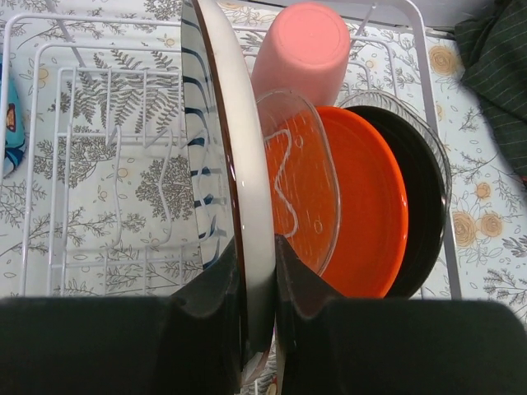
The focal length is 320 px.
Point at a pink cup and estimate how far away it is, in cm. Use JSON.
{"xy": [305, 51], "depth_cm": 20.4}
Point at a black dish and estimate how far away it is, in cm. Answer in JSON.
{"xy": [412, 152], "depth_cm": 18.7}
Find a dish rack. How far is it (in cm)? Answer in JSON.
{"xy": [154, 144], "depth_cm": 30.8}
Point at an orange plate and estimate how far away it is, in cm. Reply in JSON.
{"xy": [365, 263], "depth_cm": 18.7}
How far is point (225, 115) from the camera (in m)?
0.097
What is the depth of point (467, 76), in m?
0.368
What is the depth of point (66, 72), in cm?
30.5
